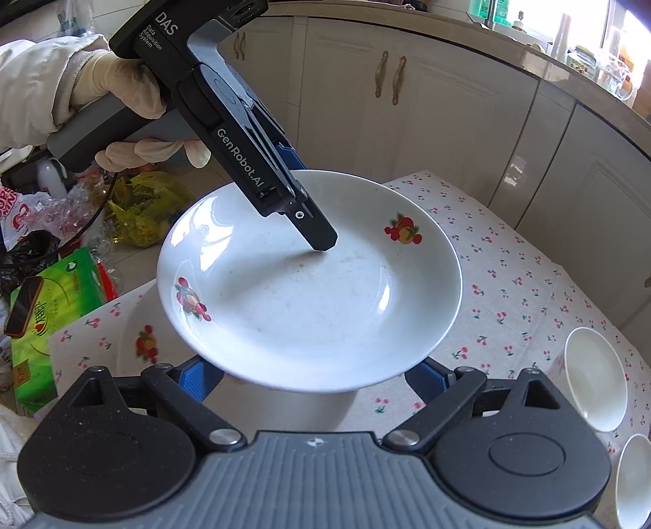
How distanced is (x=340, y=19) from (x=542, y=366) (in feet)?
3.093

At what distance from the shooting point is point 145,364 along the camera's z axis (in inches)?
8.48

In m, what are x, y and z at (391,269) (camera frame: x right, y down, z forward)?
(0.045, -0.006, 0.175)

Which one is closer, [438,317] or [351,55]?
[438,317]

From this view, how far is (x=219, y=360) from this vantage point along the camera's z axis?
0.344 feet

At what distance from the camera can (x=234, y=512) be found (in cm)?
3.7

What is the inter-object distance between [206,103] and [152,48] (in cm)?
4.6

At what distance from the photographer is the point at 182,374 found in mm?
91

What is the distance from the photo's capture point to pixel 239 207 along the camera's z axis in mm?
178

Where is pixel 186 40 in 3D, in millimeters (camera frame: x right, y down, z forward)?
(-62, -115, 101)

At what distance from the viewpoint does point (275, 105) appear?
108.2 cm

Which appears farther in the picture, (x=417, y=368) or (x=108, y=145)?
(x=108, y=145)

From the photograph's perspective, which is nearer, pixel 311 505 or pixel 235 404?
pixel 311 505

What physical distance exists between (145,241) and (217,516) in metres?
1.165

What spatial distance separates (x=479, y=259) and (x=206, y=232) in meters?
0.318

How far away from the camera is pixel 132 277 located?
0.927m

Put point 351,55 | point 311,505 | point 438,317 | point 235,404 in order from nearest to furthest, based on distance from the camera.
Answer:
point 311,505 < point 438,317 < point 235,404 < point 351,55

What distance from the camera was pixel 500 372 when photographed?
23.8 centimetres

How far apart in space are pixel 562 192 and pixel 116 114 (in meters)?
0.718

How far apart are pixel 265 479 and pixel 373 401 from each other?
0.192 m

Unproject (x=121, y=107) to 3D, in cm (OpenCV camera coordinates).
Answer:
(-11.7, -10.4, 13.2)

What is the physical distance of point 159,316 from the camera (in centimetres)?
24.3

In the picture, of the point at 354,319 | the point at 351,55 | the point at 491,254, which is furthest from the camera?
the point at 351,55
